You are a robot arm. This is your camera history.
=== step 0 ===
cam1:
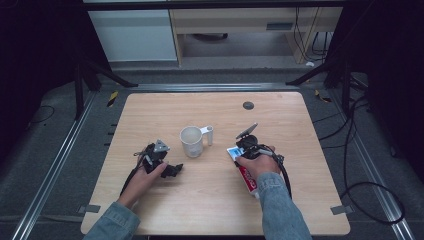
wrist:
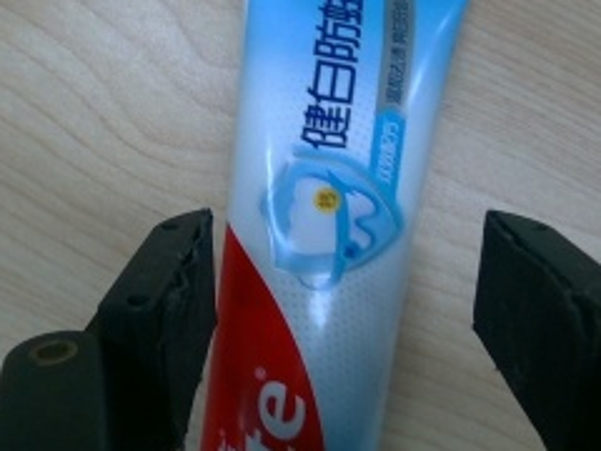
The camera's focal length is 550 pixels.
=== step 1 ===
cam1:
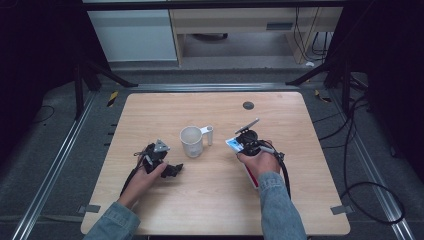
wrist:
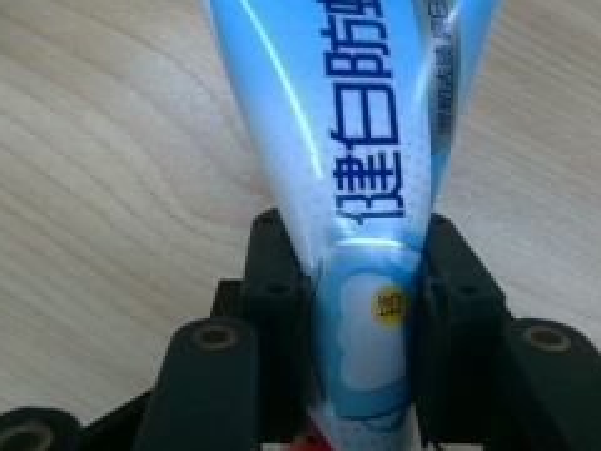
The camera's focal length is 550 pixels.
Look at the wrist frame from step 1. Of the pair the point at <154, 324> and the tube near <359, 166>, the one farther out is the point at <154, 324>.
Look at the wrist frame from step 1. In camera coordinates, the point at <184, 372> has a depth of 6.4 cm.
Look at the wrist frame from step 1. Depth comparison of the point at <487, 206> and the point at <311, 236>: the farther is the point at <487, 206>.
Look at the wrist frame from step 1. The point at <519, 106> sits 16.0 cm from the camera.
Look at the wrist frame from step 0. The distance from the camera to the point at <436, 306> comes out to 14.2 cm.
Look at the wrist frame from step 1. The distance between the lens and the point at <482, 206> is 15.8 cm.
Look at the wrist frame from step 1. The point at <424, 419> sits 8.3 cm from the camera.
